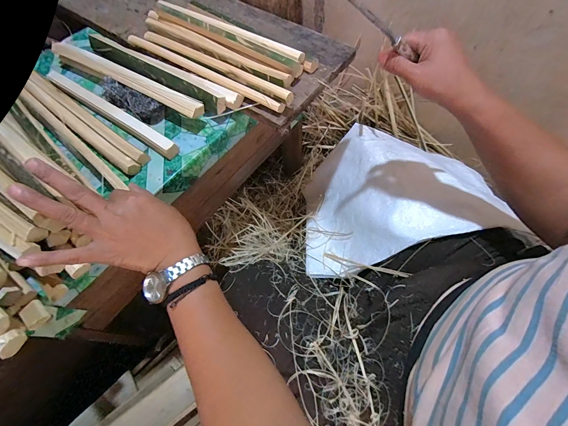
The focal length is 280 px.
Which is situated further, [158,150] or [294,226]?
[294,226]

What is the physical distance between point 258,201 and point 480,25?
632 mm

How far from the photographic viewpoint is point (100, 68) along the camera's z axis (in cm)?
43.2

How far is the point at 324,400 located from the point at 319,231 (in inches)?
13.84

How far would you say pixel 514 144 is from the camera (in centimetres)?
31.8

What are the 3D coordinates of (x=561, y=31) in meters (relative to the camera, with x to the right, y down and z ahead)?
(0.558, -0.365, 0.558)

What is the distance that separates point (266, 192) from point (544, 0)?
2.251ft

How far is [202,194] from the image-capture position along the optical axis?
45.2 centimetres

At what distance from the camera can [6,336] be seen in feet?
0.794

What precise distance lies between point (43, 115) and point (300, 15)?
54.3cm

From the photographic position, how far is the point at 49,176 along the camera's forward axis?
0.261 metres

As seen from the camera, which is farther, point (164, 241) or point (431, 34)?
point (431, 34)

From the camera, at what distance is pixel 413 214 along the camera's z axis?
48.2 cm

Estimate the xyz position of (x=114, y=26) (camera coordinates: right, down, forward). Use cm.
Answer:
(-31.8, -34.8, 51.9)

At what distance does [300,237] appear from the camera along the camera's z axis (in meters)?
0.635

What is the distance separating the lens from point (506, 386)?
18.9cm

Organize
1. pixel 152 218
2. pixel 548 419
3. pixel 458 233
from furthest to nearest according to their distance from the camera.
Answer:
pixel 458 233 > pixel 152 218 > pixel 548 419

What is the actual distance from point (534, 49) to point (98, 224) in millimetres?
863

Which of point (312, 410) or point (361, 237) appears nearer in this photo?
point (312, 410)

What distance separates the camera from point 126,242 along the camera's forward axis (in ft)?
0.914

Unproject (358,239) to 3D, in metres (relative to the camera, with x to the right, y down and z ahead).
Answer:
(0.150, 0.053, 0.562)

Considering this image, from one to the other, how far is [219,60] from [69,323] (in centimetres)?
41.5

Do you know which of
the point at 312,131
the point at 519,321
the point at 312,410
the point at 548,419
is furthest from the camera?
the point at 312,131
